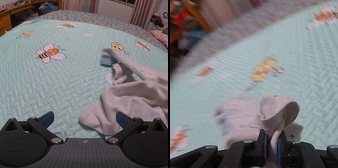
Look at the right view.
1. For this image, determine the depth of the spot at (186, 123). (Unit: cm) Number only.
51.9
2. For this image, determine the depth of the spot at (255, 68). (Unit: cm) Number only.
53.1
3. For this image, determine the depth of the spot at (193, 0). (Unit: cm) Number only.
208.8
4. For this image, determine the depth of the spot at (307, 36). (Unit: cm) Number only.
50.4
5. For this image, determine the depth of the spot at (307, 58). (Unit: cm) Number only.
41.5
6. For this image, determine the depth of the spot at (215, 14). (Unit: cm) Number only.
231.3
